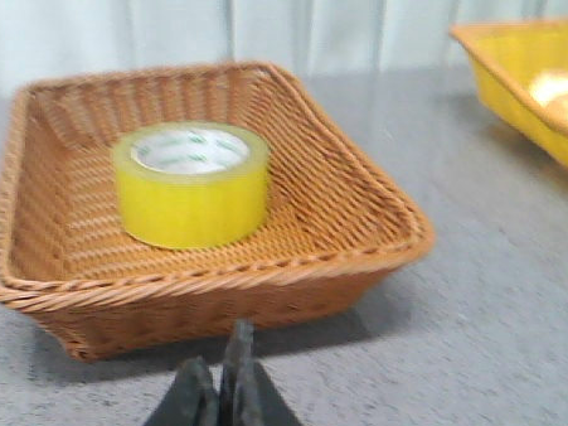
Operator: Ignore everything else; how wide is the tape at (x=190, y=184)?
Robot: Approximately 0.105 metres
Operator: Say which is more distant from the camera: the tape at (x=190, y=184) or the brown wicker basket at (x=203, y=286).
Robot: The tape
